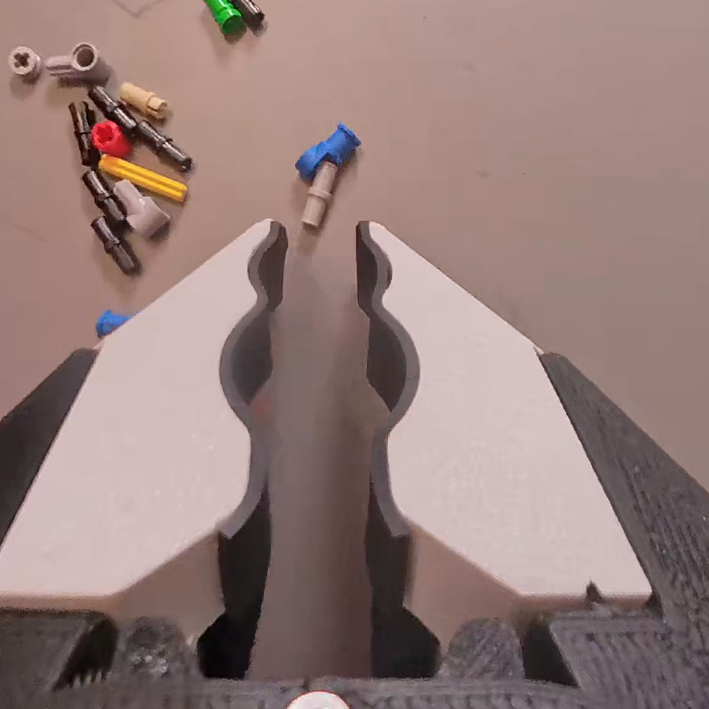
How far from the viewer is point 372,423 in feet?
0.531

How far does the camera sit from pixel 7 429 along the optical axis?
8.1 cm

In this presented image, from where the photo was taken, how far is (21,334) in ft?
0.538

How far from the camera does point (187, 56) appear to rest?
0.524 ft

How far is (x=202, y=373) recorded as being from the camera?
0.299ft

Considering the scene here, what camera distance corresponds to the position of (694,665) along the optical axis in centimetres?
6.4

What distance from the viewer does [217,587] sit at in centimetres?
7.2

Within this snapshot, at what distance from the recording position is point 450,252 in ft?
0.525
